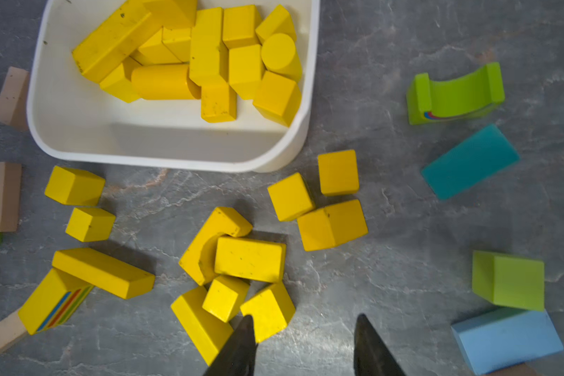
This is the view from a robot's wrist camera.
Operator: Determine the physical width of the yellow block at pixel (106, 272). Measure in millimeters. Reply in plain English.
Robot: I'd put it at 32 mm.
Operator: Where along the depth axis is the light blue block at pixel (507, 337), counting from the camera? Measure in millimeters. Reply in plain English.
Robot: Its depth is about 168 mm.
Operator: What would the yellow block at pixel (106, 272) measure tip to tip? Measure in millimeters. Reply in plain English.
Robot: 94 mm.
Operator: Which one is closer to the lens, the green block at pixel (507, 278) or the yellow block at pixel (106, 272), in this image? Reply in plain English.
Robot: The green block, it seems.
